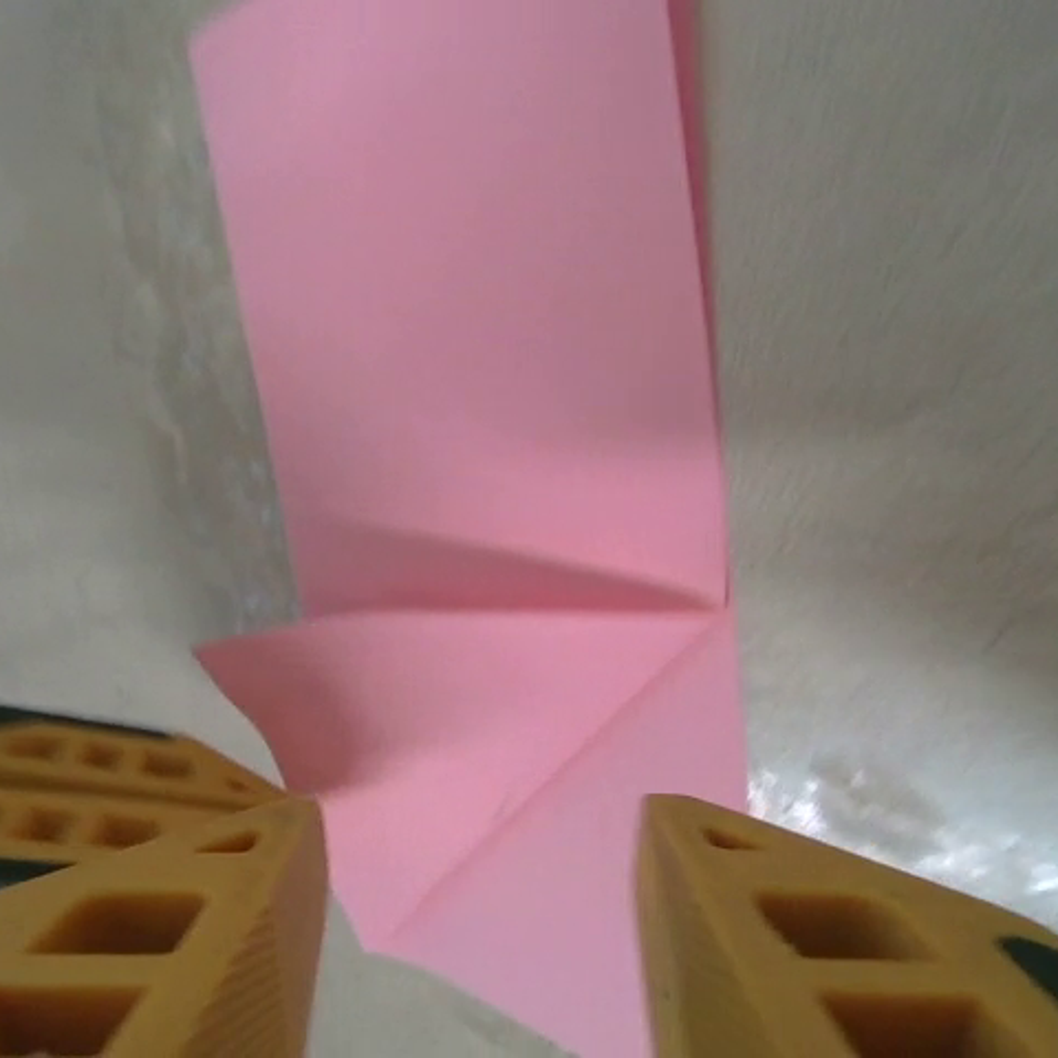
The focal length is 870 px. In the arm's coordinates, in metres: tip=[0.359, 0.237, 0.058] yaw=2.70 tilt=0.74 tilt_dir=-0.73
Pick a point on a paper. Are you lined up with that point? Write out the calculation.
Paper: pixel (461, 181)
Spot straight below the gripper: (700, 685)
Error right in the image ≈ -0.044 m
Error up in the image ≈ 0.073 m
Image right, in the arm's axes = (cos(yaw), sin(yaw)) = (cos(2.70), sin(2.70)) = (-0.904, 0.427)
Image up, in the arm's axes = (-sin(yaw), cos(yaw)) = (-0.427, -0.904)
Move = error right × image right + error up × image up = -0.044 × (-0.904, 0.427) + 0.073 × (-0.427, -0.904) = (0.009, -0.085) m
New position = tip + move = (0.359, 0.237) + (0.009, -0.085) = (0.368, 0.152) m
Distance to move = √(0.009² + (-0.085)²) = 0.085 m
Lined up (within 0.02 m)? 0.085 ≥ 0.02, so no
